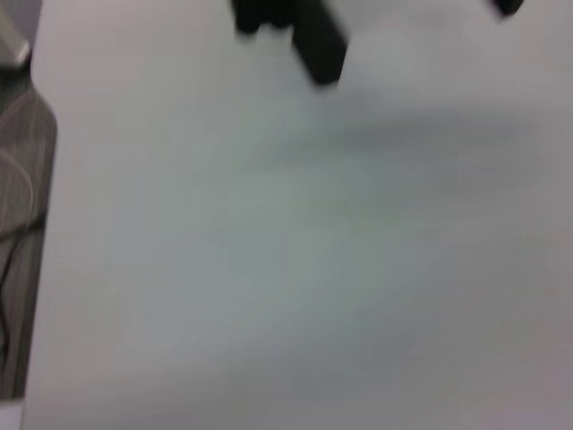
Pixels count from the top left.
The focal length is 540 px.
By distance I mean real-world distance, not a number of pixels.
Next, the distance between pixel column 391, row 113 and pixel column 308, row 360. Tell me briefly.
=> I'd say 0.149 metres.
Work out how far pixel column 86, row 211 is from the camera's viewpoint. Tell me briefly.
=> I'd estimate 0.308 metres.
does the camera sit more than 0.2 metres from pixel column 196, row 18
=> Yes
